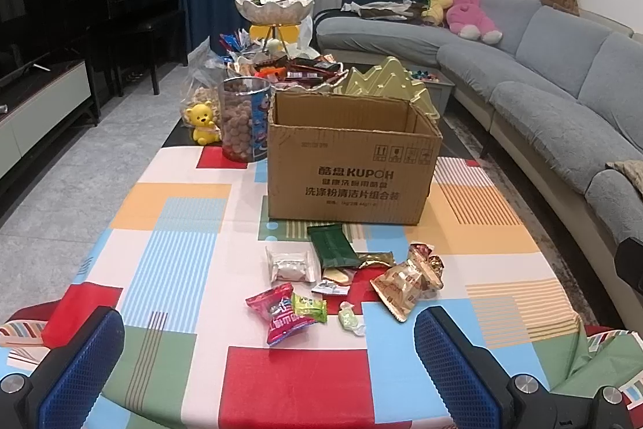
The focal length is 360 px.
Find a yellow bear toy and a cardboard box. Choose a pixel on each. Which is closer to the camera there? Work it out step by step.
Yellow bear toy: pixel (197, 116), depth ~ 69.9 cm
Cardboard box: pixel (345, 157), depth ~ 45.6 cm
Depths: 45.6 < 69.9
Closer: cardboard box
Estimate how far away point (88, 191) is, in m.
1.318
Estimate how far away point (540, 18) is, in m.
1.518
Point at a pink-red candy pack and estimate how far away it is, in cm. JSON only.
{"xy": [274, 304], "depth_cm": 38.3}
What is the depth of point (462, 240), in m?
0.495
